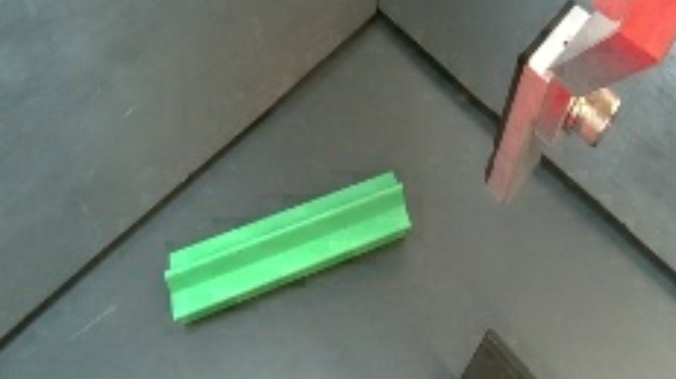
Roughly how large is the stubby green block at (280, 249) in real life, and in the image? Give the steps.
Physical size ≈ 15.0 cm
Opposite edges: (170, 291), (404, 203)
Apparent size = √((404 - 170)² + (291 - 203)²) = 250 px
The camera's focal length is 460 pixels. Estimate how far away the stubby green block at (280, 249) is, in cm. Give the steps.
Distance from the camera = focal length × physical size / apparent size = 460 × 15.0 / 250 = 27.6 cm
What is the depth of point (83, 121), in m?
0.29
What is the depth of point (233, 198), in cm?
33.1
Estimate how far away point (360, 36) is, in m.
0.41
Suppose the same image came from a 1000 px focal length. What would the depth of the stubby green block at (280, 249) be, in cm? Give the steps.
Distance from the camera = focal length × physical size / apparent size = 1000 × 15.0 / 250 = 60.0 cm
